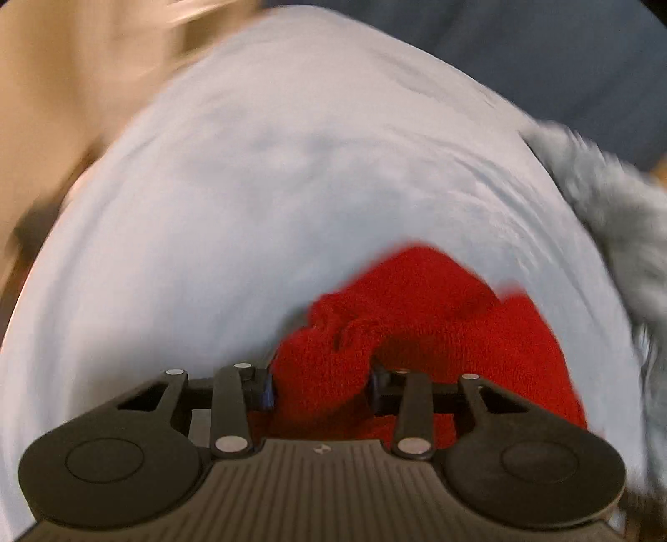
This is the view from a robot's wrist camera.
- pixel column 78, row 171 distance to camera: 629 millimetres
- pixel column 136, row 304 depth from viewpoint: 187 millimetres
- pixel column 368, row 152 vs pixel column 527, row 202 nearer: pixel column 368, row 152
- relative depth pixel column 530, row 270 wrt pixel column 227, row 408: 303 millimetres
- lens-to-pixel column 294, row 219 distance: 268 millimetres
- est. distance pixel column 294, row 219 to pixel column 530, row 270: 344 millimetres
